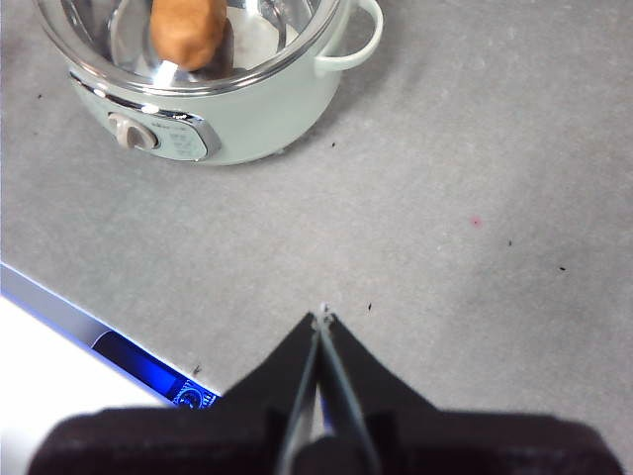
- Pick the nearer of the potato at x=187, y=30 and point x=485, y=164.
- The potato at x=187, y=30 is closer.
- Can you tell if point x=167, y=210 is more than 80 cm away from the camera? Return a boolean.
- False
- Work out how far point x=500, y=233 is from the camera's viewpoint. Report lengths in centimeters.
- 43.3 cm or so.
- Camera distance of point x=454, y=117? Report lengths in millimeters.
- Depth: 462 mm.
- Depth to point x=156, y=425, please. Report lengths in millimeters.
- Point x=156, y=425 sits about 54 mm away.
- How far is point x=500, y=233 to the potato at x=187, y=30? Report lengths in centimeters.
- ~33.2 cm
